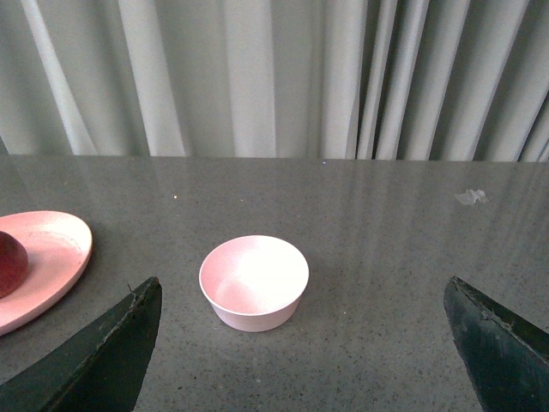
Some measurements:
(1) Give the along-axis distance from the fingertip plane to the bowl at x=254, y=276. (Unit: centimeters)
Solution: 25.4 centimeters along the approach axis.
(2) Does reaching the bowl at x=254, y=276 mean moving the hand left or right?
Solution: That's left.
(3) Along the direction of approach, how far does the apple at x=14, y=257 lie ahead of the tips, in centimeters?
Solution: 24.3 centimeters along the approach axis.
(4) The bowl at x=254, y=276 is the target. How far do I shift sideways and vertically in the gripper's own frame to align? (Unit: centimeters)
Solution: It's 3.5 centimeters left and 21.8 centimeters down.
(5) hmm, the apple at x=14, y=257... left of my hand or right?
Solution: My answer: left.
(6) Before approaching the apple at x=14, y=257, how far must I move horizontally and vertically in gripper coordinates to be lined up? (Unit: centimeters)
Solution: Go 31.9 centimeters left and 18.1 centimeters down.
